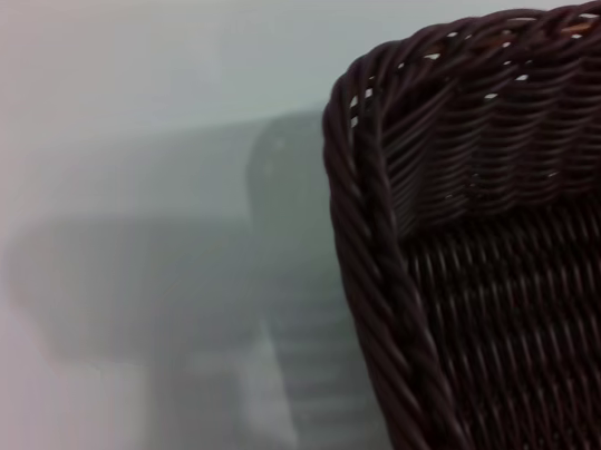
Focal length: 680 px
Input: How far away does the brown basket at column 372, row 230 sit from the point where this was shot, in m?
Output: 0.177 metres.
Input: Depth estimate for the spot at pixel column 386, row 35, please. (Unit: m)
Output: 0.328 metres.
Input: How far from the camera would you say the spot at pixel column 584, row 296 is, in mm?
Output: 280 millimetres.
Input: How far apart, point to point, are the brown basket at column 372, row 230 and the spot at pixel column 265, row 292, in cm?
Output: 9.7 centimetres.
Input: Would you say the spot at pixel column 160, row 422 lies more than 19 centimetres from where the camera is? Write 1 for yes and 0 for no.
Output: 1
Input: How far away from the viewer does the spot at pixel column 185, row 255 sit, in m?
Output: 0.266 metres.
